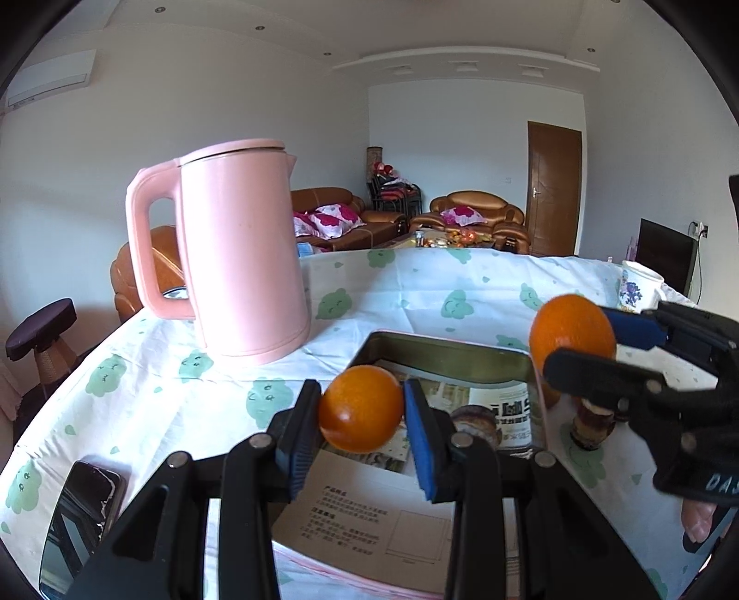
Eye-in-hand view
How far into the scene is point column 233, row 107, counting from the camera? Reply in plain English. -> Along the camera's viewing axis, point column 233, row 107 is 6.5 ft out.
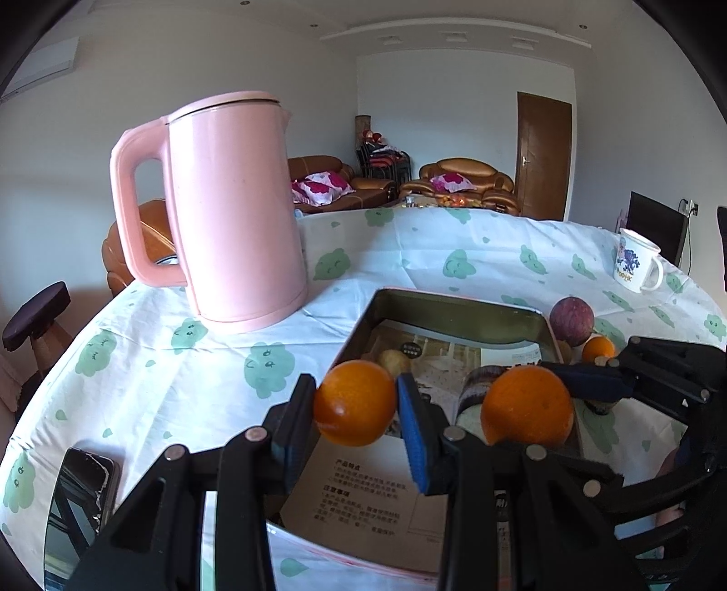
How far into the scene is point column 237, row 128, counting from the camera? Reply in plain English. -> Along the camera's viewing axis, point column 237, row 128 is 0.6 ft out.
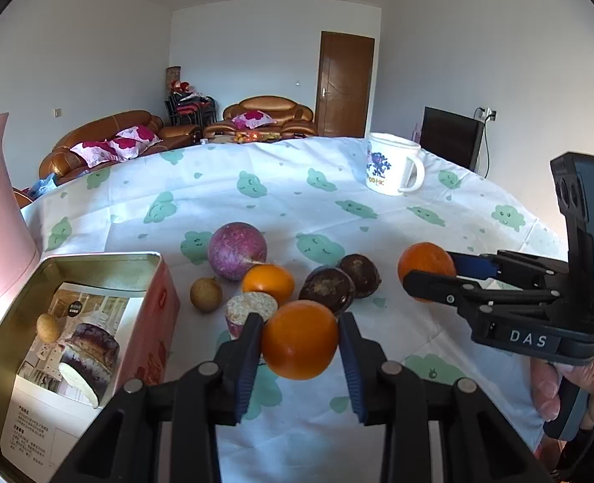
How far into the scene is point column 338, row 445, counting from the camera? Reply in plain English. -> Along the camera's viewing axis, point column 338, row 445 is 0.4 ft out.
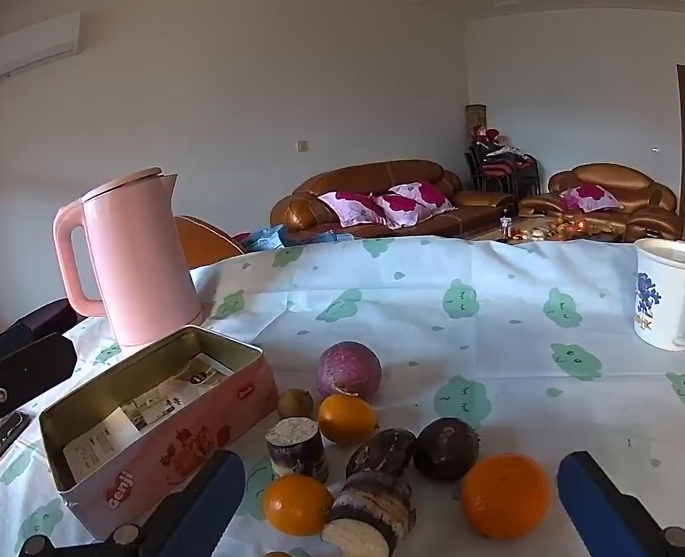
How far into the scene is point column 498, row 172, counting from the camera? Reply in plain English. -> Along the camera's viewing axis, point column 498, row 172 is 12.3 ft out.
